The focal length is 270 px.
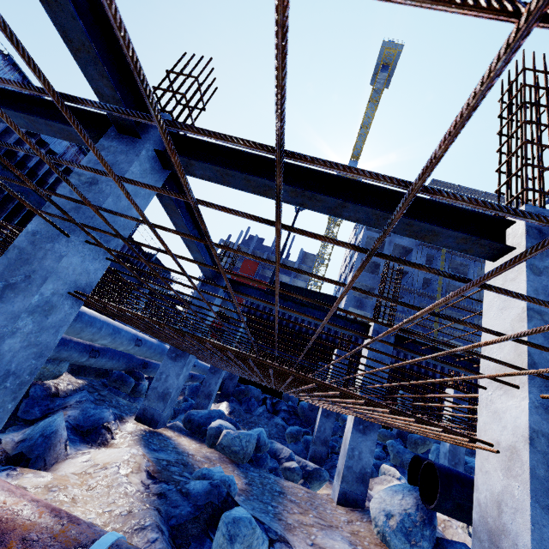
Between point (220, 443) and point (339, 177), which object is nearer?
point (339, 177)

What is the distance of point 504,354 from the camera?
2639mm

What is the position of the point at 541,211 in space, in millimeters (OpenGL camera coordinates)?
(2911, 687, -2990)

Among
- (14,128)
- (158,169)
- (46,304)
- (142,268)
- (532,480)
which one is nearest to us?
(14,128)

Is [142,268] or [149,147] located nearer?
[149,147]

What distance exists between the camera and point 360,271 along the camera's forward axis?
4.67 ft

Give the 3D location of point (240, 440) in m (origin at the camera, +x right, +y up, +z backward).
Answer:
(-0.79, -3.87, -6.40)

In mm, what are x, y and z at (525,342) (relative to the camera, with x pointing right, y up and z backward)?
(1467, -399, -1605)

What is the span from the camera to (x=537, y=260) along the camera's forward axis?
275 centimetres

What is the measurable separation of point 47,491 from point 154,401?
11.9 ft

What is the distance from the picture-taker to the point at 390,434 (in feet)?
49.4

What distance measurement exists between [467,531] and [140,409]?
7430mm

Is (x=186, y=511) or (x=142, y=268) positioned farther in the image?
(x=142, y=268)

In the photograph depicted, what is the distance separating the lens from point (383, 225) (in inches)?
131

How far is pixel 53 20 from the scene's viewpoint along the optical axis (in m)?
2.43

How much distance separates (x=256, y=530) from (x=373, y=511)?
3.22 metres

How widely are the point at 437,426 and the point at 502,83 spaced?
564 centimetres

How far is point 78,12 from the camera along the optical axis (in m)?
2.47

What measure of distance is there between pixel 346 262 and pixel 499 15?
2138 inches

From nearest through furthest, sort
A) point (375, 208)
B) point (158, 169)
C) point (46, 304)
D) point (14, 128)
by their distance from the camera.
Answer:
point (14, 128) < point (46, 304) < point (375, 208) < point (158, 169)

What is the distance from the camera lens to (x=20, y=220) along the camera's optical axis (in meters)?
11.5

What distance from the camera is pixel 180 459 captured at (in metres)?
5.11

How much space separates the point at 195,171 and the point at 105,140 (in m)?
1.12
